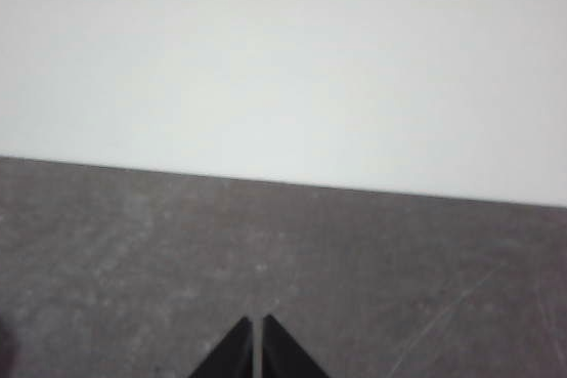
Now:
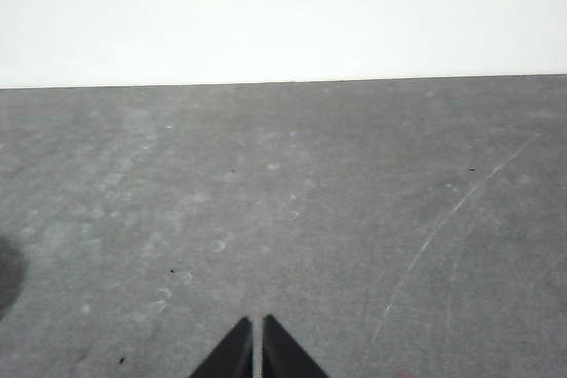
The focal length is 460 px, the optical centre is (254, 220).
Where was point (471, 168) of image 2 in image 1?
[442, 290]
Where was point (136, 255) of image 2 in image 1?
[124, 349]
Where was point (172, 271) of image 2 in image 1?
[157, 370]
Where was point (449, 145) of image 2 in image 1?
[423, 265]
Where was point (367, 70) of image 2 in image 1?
[353, 180]
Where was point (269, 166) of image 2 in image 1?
[257, 267]
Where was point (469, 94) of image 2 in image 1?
[443, 215]
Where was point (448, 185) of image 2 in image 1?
[420, 306]
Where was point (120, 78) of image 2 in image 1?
[124, 161]
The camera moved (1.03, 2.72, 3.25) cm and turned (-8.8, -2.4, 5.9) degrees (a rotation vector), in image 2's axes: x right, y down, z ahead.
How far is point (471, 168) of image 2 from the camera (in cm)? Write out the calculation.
In image 1: (442, 290)
Lens distortion: small
With the camera's turn undone = (442, 290) rotated by (8.8, 2.4, -5.9) degrees = (466, 199)
Shift in y = 199 - 168 = 31 px
Pixels from centre = 199 - 220 = -21 px
Depth = (focal length * move down - pixels from centre * move ahead) / shift = (460 * 2.72 - (-21) * 3.25) / 31 = (1251.2 - (-68.25)) / 31 = 1319.45 / 31 = 42.6 cm
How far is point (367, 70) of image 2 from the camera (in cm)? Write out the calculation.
In image 1: (353, 180)
Lens distortion: small
With the camera's turn undone = (353, 180) rotated by (8.8, 2.4, -5.9) degrees = (368, 95)
Shift in y = 95 - 70 = 25 px
Pixels from centre = 95 - 220 = -125 px
Depth = (focal length * move down - pixels from centre * move ahead) / shift = (460 * 2.72 - (-125) * 3.25) / 25 = (1251.2 - (-406.25)) / 25 = 1657.45 / 25 = 66.3 cm
